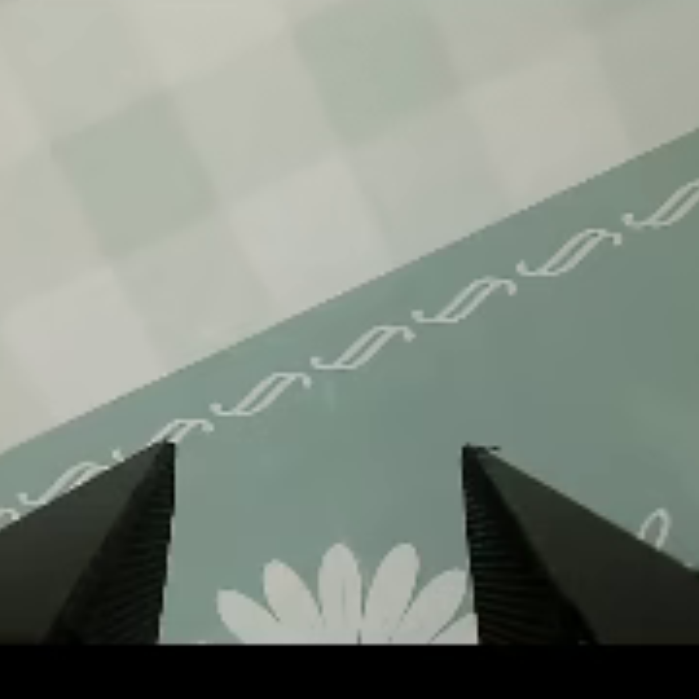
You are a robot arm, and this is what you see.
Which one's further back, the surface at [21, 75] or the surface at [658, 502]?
I think the surface at [658, 502].
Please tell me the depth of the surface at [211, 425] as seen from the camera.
Depth: 0.299 meters.
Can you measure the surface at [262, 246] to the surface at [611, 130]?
Approximately 0.112 meters.
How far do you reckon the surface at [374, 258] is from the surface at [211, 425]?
I get 0.075 meters.
